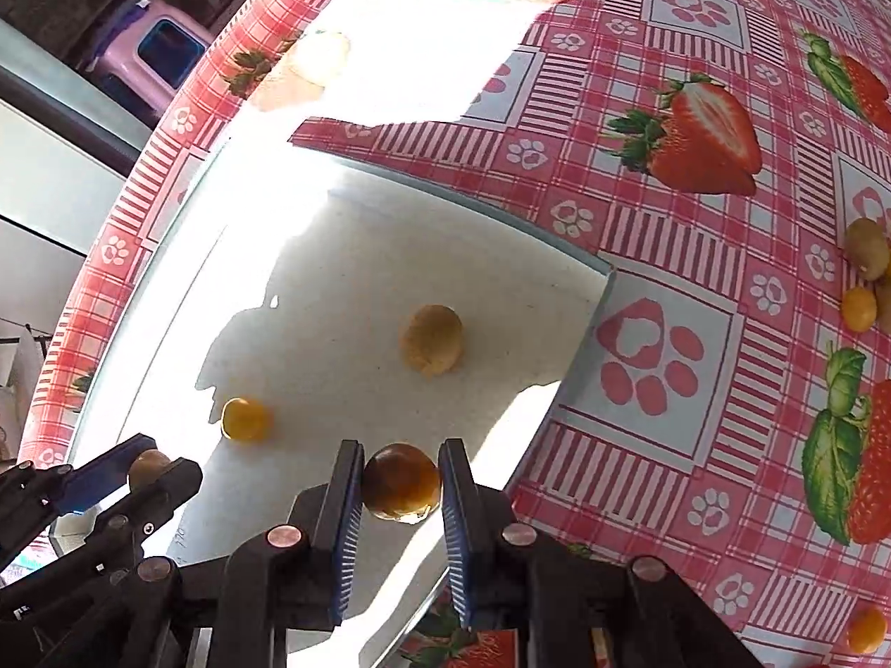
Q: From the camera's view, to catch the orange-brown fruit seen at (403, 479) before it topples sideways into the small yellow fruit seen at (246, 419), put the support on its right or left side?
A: Left
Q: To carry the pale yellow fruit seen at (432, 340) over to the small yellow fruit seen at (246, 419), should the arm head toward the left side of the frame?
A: Yes
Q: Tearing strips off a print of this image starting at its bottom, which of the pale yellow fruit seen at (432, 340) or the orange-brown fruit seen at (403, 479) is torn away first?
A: The orange-brown fruit
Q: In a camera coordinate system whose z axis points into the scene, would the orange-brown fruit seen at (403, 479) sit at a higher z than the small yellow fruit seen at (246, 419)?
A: No
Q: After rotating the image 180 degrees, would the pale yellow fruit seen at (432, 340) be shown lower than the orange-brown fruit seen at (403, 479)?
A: Yes
